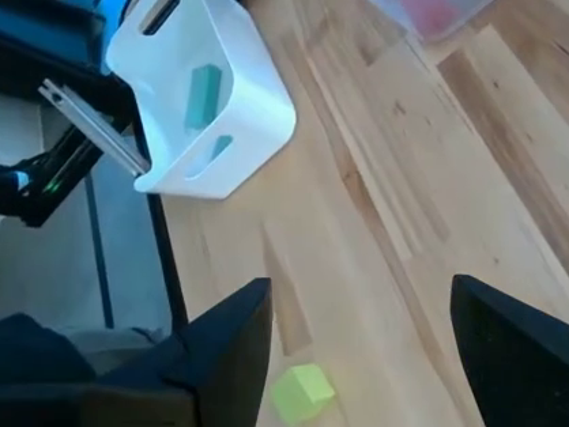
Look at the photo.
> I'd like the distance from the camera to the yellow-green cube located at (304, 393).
30.3 cm
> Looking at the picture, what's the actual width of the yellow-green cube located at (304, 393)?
4.3 cm
